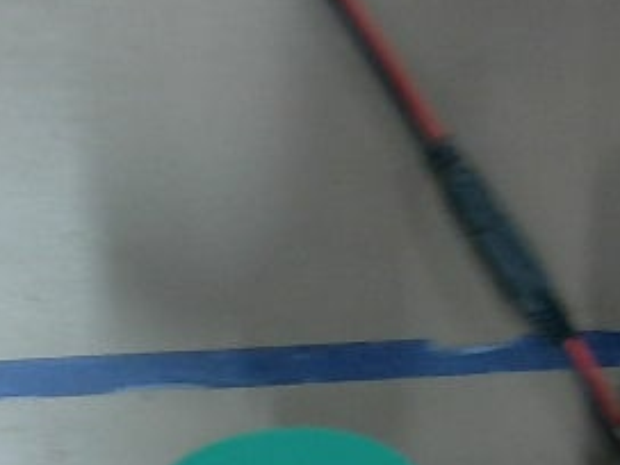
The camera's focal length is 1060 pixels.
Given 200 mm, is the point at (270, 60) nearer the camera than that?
no
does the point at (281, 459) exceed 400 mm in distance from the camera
no
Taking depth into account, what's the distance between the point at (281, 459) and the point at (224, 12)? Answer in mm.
132 mm
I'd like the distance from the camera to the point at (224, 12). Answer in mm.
260 mm
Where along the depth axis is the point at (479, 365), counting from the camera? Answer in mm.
280 mm
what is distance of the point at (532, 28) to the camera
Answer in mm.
273 mm
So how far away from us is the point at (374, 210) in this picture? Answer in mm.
272 mm
